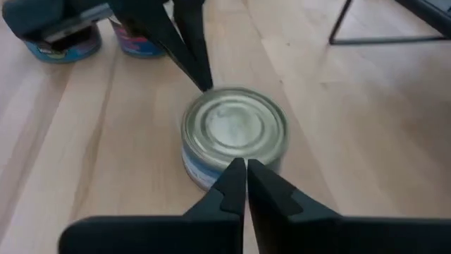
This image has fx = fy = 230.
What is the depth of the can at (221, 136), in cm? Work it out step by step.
True size ≈ 7.7 cm
Opposite edges: (183, 146), (286, 121)
Apparent size = sqrt((286 - 183)^2 + (146 - 121)^2) = 106 px
Distance = focal length * true size / apparent size = 230 * 7.7 / 106 = 16.7 cm
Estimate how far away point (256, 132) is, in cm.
16.1
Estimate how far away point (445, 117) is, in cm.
24.7
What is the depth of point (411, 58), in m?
0.32
